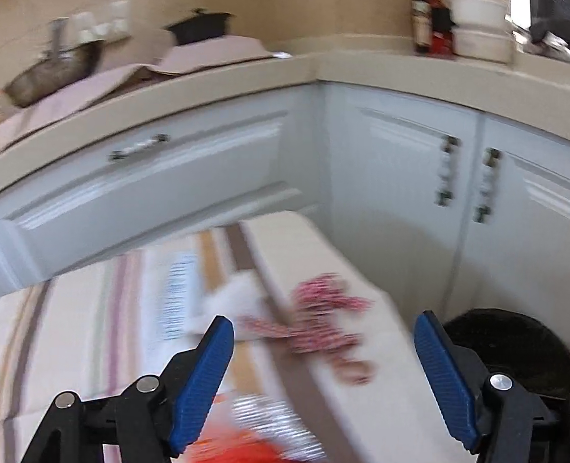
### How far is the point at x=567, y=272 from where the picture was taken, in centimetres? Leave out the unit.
30.1

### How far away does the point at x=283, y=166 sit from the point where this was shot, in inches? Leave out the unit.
28.8

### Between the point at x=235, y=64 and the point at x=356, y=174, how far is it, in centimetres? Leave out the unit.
36.4

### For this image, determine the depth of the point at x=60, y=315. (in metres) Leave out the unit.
0.293

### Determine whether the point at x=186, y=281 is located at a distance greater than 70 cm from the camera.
Nope.

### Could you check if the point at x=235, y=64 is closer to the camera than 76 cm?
Yep.

